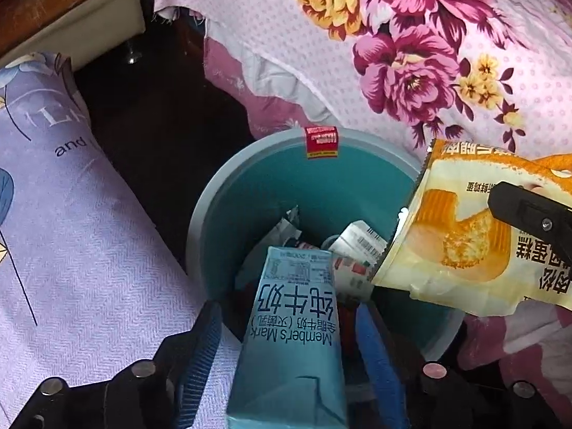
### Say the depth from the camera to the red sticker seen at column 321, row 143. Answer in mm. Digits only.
292

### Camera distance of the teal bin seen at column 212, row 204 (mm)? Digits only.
251

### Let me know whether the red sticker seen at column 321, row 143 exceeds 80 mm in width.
no

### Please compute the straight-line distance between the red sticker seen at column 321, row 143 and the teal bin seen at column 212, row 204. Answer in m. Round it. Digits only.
0.12

